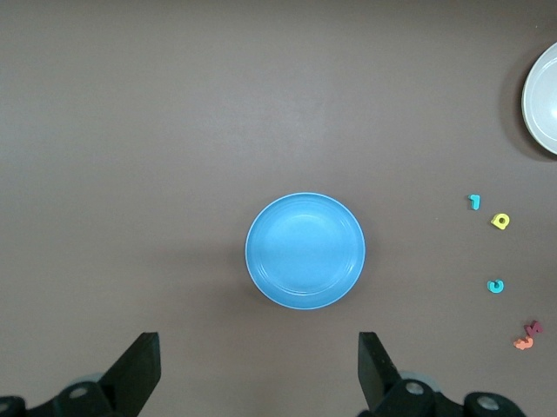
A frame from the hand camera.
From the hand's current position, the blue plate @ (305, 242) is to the right.
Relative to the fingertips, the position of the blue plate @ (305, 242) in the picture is higher.
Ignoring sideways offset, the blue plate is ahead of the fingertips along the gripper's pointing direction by 41 cm.
